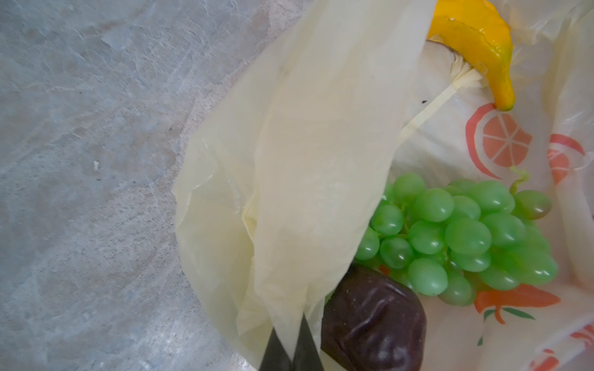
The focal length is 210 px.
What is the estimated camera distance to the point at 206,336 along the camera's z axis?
0.12 metres

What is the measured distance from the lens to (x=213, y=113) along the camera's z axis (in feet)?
0.45

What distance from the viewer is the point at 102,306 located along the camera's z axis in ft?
0.37

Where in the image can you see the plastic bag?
(315, 153)

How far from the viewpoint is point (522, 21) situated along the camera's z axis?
167 mm

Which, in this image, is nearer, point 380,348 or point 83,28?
point 380,348

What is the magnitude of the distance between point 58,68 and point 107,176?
67mm

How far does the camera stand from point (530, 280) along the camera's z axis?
0.11 meters

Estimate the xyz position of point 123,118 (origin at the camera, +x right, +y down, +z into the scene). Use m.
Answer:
(-0.102, -0.042, 0.127)

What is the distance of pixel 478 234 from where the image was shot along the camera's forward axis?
107mm

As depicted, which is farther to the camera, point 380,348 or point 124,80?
point 124,80

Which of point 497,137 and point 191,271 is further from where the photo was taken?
point 497,137

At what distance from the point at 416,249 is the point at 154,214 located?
15.5cm

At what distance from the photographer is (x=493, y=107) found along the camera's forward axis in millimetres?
183

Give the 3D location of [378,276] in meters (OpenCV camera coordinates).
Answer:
(0.044, 0.040, 0.104)

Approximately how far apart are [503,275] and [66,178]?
24.9 centimetres

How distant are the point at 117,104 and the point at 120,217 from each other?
65 millimetres

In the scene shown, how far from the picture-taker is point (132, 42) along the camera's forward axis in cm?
13.3
